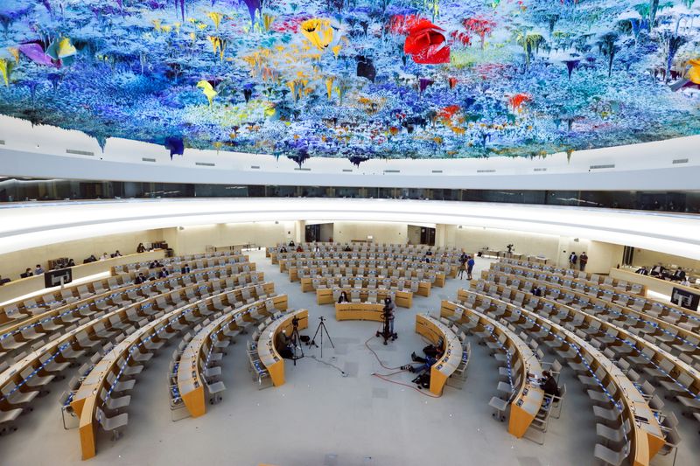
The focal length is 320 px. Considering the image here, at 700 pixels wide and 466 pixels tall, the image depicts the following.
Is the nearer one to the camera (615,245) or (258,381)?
(258,381)

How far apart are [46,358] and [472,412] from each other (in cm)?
1055

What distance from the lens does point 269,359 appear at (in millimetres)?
8594

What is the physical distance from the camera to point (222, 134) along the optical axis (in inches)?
623

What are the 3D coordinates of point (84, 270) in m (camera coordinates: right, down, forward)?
(-14.21, 2.01, 17.25)

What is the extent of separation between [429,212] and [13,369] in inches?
881

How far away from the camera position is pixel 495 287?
1477cm

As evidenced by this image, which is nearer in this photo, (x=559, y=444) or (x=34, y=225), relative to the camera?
(x=559, y=444)

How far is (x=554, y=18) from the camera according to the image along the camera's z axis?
19.4 feet

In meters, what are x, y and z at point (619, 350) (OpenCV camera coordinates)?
(8.05, 3.49, 9.61)

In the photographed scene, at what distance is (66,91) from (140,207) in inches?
369

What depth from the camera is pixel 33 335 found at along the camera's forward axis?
386 inches

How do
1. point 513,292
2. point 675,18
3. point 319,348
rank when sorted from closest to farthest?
point 675,18, point 319,348, point 513,292

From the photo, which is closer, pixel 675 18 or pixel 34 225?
pixel 675 18

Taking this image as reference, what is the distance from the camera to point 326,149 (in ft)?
67.2

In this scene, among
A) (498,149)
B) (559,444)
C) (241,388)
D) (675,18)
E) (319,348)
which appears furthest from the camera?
(498,149)

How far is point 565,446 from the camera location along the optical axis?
6.61 m

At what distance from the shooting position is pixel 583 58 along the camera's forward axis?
7.16 m

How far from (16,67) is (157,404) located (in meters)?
8.49

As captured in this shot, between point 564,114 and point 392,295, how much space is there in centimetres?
929

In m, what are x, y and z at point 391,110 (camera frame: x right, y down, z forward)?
(1.53, -4.50, 11.84)

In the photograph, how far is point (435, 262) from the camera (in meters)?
19.5

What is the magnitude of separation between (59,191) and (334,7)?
13.9m
